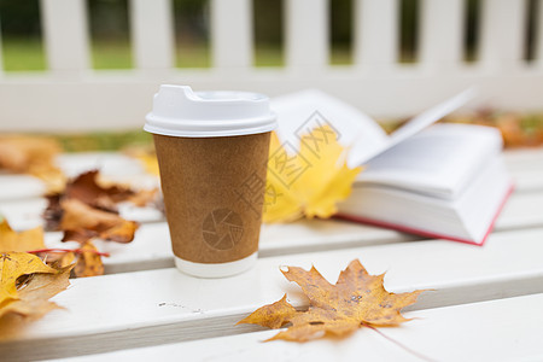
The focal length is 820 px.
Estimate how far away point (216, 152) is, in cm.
54.7
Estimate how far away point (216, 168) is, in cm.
55.1
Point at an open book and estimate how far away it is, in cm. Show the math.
Location: (412, 168)
Endpoints: (272, 103), (501, 204)
Size in the image = sqrt((501 - 272)^2 + (204 - 103)^2) = 250 px
Actual size: about 21.5 cm
Distance from the camera = focal length * actual size / size in the image = 820 * 21.5 / 250 = 70.5 cm
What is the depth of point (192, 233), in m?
0.570
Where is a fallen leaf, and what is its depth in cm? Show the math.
Location: (333, 305)
Endpoints: (239, 322), (420, 291)
Size in the image = sqrt((420 - 239)^2 + (322 - 291)^2) = 184 px
Actual size: about 12.0 cm
Distance from the camera = focal length * actual size / size in the image = 820 * 12.0 / 184 = 53.5 cm
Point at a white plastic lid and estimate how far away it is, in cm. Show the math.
Location: (209, 114)
Endpoints: (147, 114), (275, 115)
Size in the image = sqrt((275 - 147)^2 + (115 - 114)^2) = 128 px
Actual size: about 8.5 cm
Distance from the camera = focal length * actual size / size in the image = 820 * 8.5 / 128 = 54.5 cm
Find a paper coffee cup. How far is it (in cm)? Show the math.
Location: (211, 175)
Endpoints: (206, 93), (216, 276)
Size in the image = sqrt((216 - 206)^2 + (276 - 93)^2) = 183 px
Actual size: about 12.6 cm
Distance from the camera = focal length * actual size / size in the image = 820 * 12.6 / 183 = 56.5 cm
